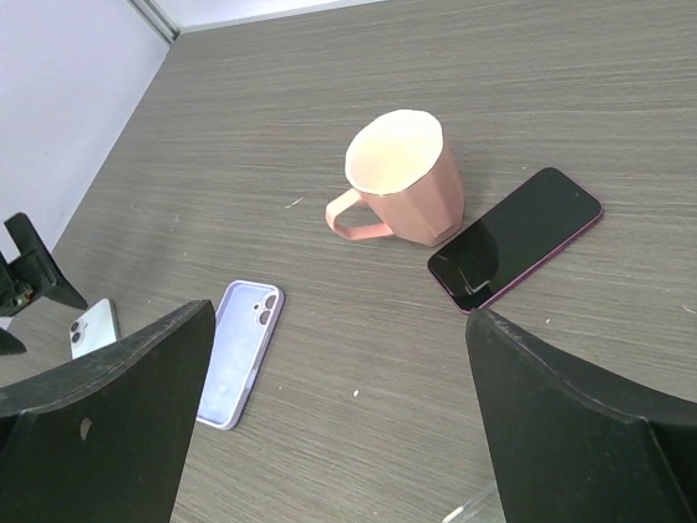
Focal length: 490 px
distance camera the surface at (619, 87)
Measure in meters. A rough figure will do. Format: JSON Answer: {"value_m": 0.45}
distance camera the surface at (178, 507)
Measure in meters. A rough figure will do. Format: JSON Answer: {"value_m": 0.46}
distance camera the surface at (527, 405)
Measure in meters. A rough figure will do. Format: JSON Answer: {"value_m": 0.10}
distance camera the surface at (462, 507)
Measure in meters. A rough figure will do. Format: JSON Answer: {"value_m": 0.36}
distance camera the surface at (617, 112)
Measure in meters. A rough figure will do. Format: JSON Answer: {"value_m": 0.44}
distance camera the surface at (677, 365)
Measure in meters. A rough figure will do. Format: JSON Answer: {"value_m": 0.34}
